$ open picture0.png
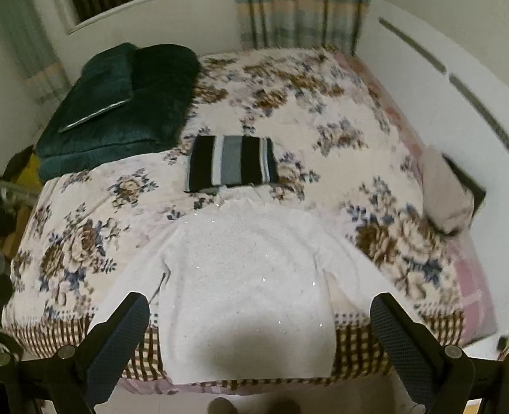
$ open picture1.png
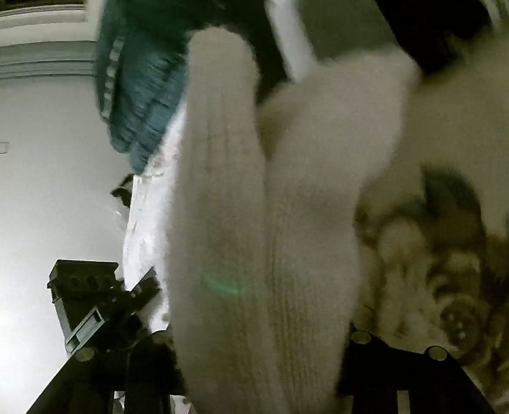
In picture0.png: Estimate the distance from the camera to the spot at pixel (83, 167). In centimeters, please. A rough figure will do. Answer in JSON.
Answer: {"value_cm": 75}
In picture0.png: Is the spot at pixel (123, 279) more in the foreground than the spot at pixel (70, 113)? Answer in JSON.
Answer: {"value": true}
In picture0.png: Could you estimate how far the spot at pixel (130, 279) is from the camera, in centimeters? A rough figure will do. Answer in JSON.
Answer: {"value_cm": 52}
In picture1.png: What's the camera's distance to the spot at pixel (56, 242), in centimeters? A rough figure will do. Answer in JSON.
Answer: {"value_cm": 145}
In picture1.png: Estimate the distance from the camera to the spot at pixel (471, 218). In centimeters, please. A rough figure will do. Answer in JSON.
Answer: {"value_cm": 14}
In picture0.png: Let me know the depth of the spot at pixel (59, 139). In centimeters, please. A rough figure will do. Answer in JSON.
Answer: {"value_cm": 71}
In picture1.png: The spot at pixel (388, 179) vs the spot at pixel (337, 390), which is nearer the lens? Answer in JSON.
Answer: {"value": "spot at pixel (337, 390)"}
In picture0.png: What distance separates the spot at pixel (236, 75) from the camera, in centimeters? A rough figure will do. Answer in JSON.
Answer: {"value_cm": 98}
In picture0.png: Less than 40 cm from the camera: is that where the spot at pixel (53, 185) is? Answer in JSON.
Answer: {"value": false}
